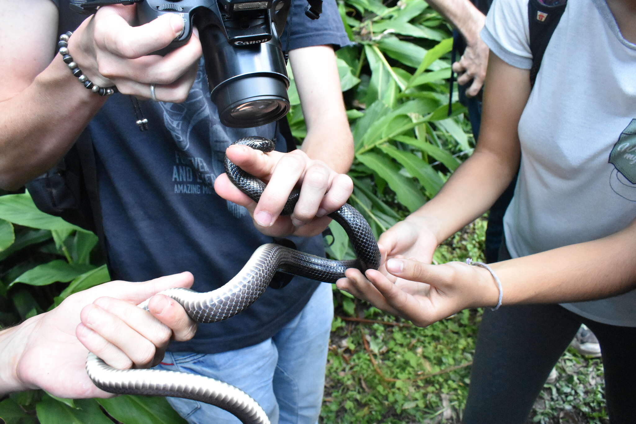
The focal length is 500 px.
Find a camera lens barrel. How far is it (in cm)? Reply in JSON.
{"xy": [245, 79], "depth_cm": 44.7}
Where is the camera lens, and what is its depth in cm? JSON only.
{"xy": [254, 109], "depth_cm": 46.2}
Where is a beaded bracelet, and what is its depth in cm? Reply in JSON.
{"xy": [78, 70], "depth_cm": 46.7}
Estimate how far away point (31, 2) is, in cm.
49.7
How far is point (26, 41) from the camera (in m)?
0.51
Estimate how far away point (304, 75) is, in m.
0.69
